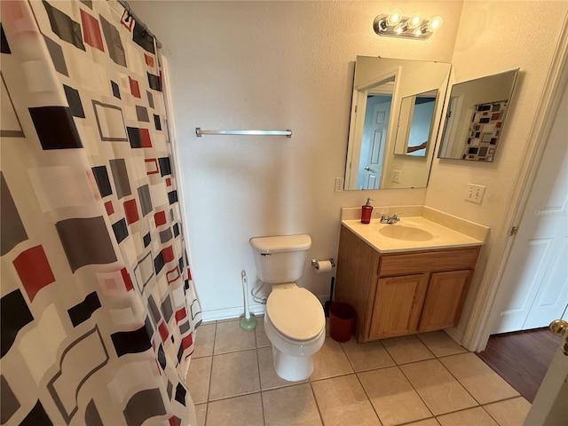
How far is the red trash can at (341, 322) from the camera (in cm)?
166.7
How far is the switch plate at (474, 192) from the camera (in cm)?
148.8
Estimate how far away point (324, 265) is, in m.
1.855
